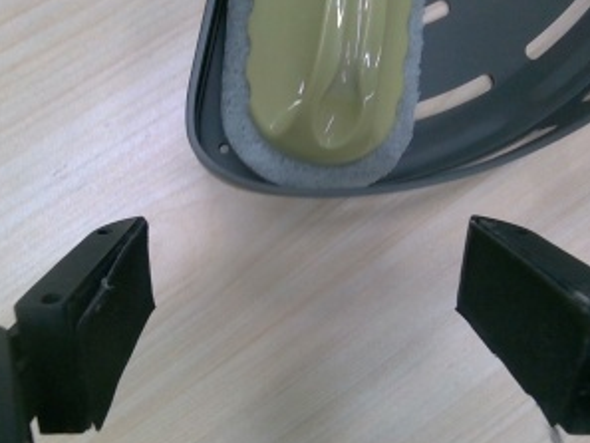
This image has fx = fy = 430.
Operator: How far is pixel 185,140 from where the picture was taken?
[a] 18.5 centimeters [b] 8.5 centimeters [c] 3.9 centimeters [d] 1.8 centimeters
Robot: [a]
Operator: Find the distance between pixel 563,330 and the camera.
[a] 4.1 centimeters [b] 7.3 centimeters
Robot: [b]
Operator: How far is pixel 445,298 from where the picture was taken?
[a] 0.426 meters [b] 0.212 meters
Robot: [b]
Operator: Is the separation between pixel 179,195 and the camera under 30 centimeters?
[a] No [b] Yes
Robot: [b]
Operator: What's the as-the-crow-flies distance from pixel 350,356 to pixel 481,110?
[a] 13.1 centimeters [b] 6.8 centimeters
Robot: [a]
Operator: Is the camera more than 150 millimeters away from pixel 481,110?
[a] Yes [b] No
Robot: [a]
